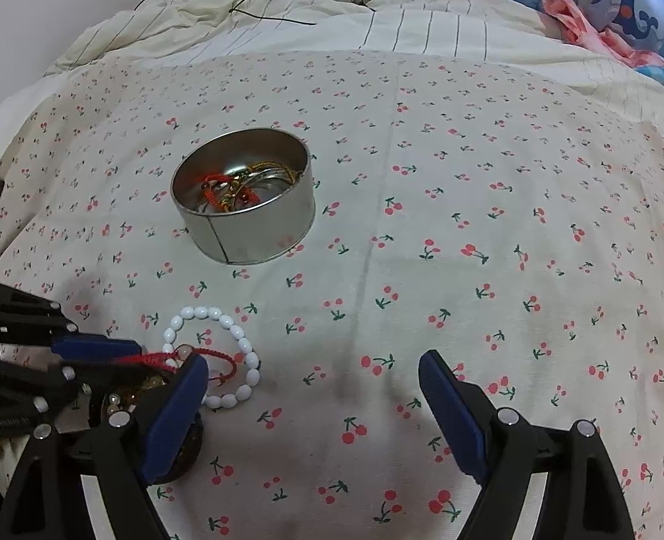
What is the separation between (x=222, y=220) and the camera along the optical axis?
166 millimetres

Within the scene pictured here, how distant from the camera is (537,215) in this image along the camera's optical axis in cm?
18.8

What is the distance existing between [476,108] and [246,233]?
11.37 inches

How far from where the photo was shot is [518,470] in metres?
0.050

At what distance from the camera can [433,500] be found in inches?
4.23

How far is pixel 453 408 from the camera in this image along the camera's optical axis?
81 millimetres

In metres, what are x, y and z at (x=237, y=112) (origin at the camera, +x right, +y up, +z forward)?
(-0.107, 0.184, 0.307)

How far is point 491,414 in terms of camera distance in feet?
0.239

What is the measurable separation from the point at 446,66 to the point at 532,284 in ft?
1.092

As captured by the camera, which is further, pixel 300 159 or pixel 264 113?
pixel 264 113

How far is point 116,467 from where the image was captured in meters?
0.046

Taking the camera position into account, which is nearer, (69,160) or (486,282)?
(486,282)

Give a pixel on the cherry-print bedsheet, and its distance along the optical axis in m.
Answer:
(460, 243), 0.183 m

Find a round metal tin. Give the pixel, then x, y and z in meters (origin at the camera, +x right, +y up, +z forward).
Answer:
[244,194], at (-0.069, 0.060, 0.226)

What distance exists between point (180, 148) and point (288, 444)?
0.296m

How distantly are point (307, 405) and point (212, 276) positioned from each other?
0.348 ft

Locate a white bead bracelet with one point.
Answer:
(251, 360)

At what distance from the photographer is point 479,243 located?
18.1 cm

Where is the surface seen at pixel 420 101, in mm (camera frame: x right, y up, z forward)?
(101, 187, 290)

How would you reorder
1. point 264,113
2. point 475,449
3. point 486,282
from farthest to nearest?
1. point 264,113
2. point 486,282
3. point 475,449
